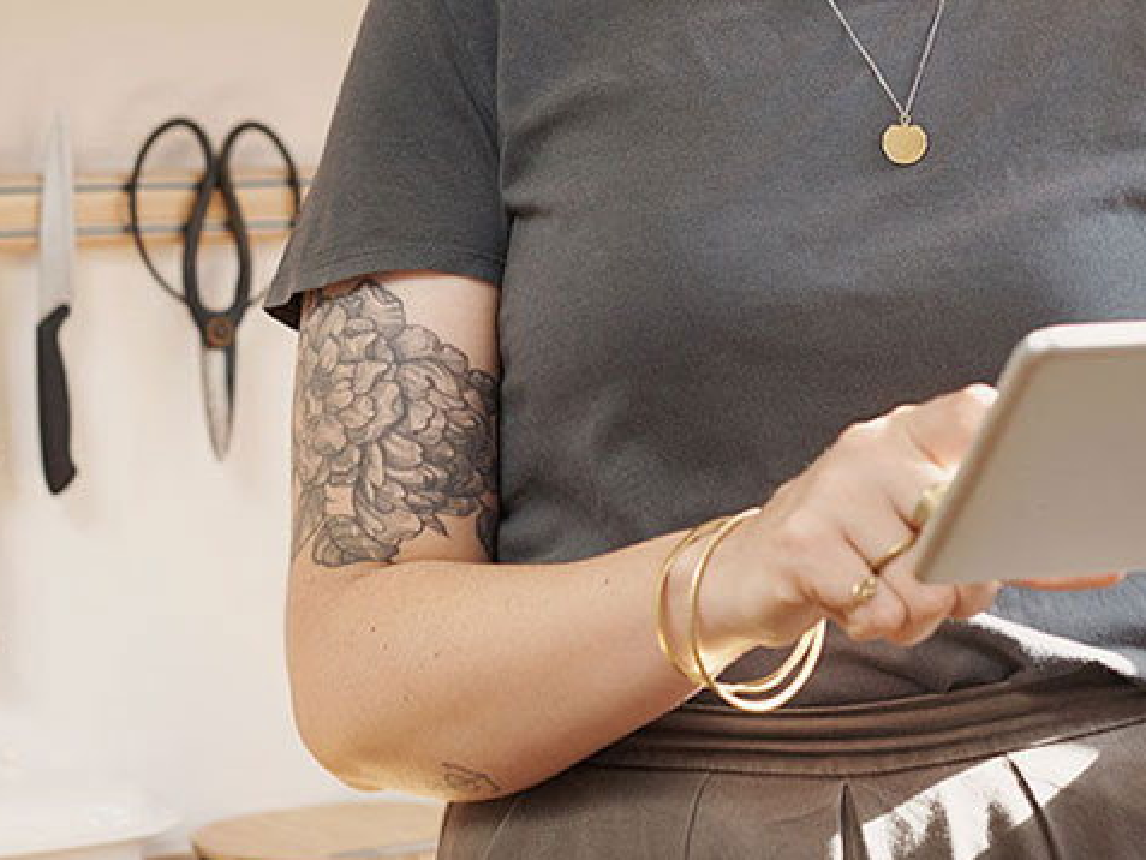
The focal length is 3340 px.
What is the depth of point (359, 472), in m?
1.301
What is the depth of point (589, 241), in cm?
128.1
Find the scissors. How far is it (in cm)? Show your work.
Position in the image: (188, 289)
Edges: (198, 123), (219, 460)
Size in the image = √((219 - 198)² + (460 - 123)²) = 338 px
Actual size ≈ 19.7 cm
Depth = focal length · actual size / size in the image = 3340 · 19.7 / 338 = 194.7 cm
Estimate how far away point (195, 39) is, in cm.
194.6
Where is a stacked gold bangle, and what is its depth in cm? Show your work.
Position in the image: (697, 657)
Edges: (676, 544), (782, 707)
Size in the image = √((782 - 676)² + (707 - 544)²) = 194 px
Actual size ≈ 7.3 cm
Depth = focal length · actual size / size in the image = 3340 · 7.3 / 194 = 125.7 cm
